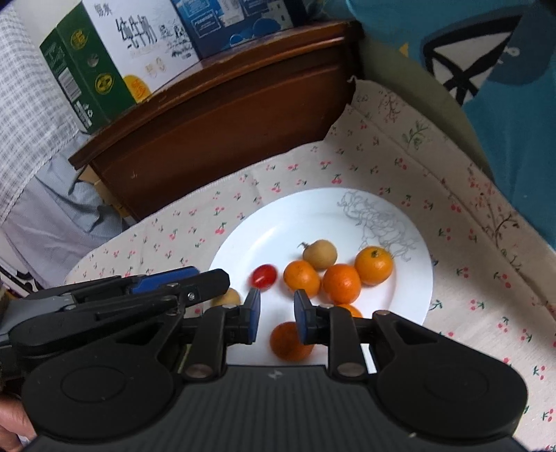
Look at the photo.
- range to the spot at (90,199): 524 millimetres
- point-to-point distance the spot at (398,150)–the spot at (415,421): 261 millimetres
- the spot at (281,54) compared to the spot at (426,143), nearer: The spot at (426,143)
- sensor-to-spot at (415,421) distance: 36 millimetres
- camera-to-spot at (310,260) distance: 210 millimetres
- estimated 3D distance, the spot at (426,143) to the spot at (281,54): 200 millimetres
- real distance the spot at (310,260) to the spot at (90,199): 594 millimetres
